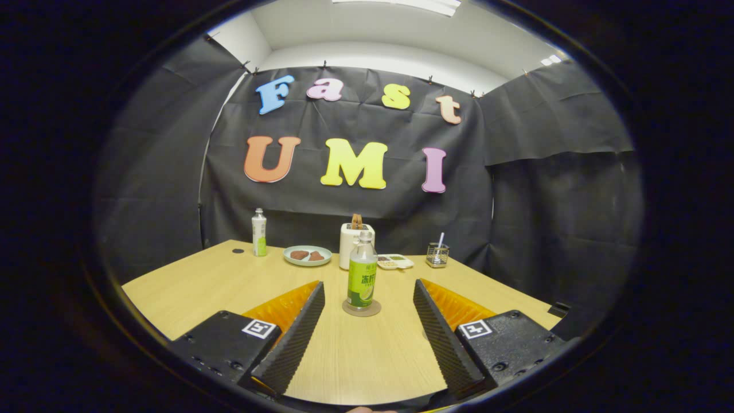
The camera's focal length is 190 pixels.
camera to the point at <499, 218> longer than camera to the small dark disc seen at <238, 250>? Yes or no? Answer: Yes.
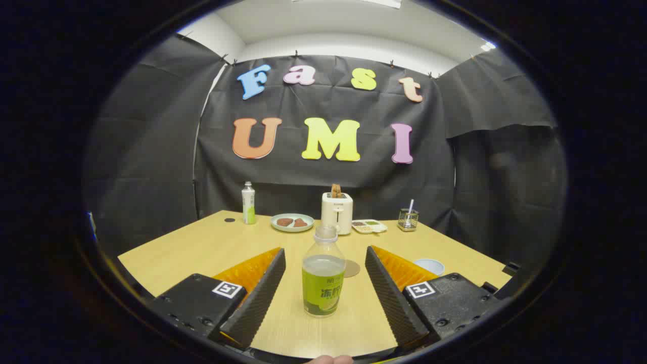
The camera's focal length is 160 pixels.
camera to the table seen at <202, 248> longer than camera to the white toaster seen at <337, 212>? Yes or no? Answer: No.
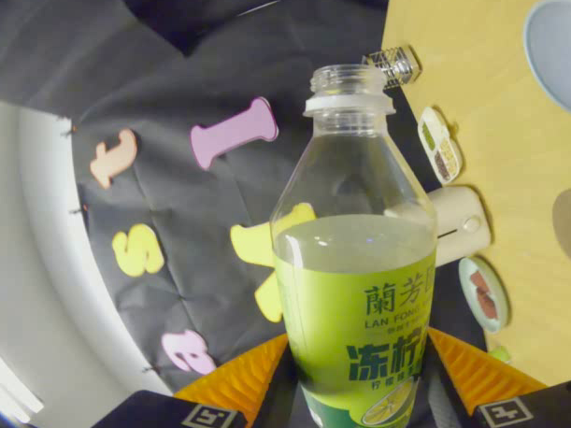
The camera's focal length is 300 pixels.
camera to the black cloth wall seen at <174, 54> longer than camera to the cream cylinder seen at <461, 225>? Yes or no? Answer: Yes.
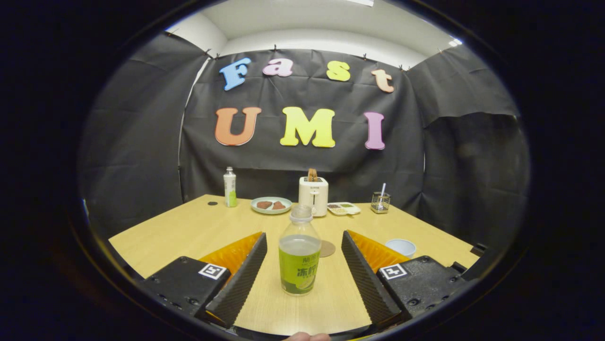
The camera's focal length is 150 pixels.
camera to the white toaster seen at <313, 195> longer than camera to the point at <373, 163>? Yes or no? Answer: No.
